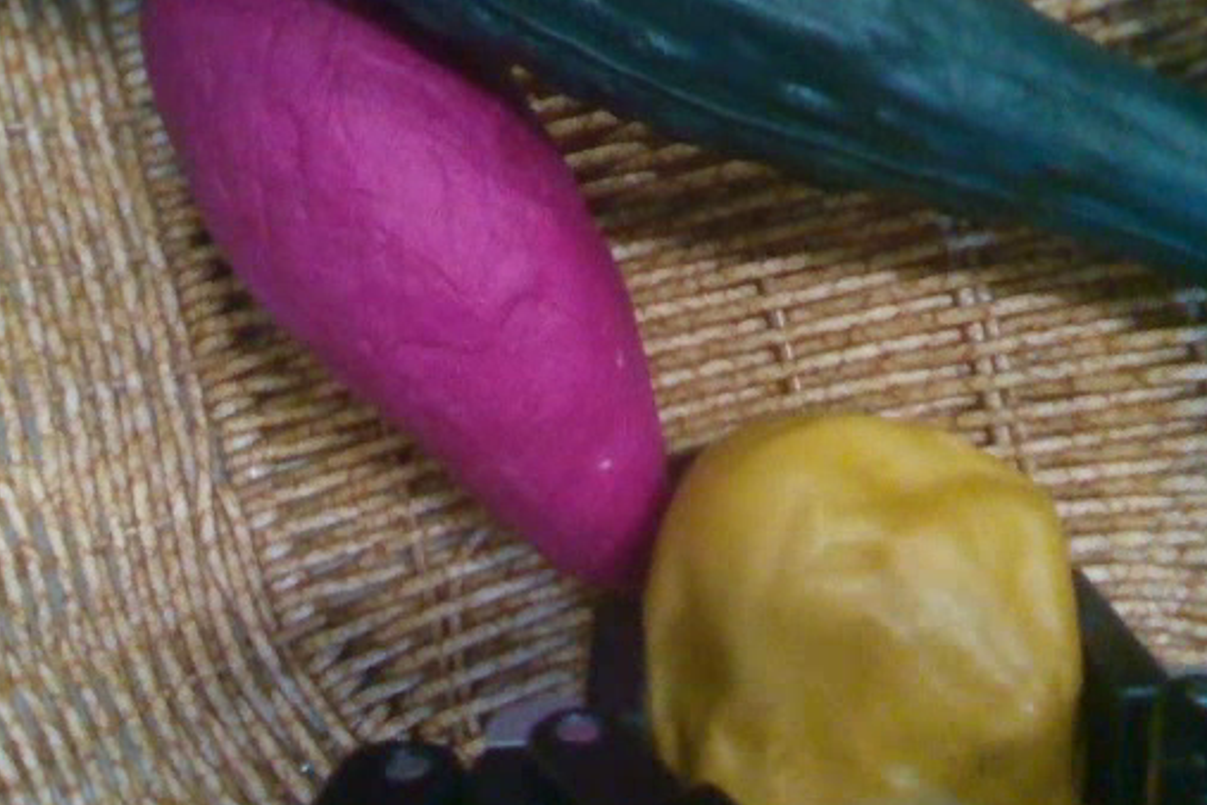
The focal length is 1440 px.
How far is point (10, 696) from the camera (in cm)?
19.6
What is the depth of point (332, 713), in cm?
22.2
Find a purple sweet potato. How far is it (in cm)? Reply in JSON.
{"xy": [398, 239], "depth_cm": 16.9}
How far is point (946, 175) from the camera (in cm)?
17.6
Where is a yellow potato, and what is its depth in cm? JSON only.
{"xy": [862, 644], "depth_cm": 15.5}
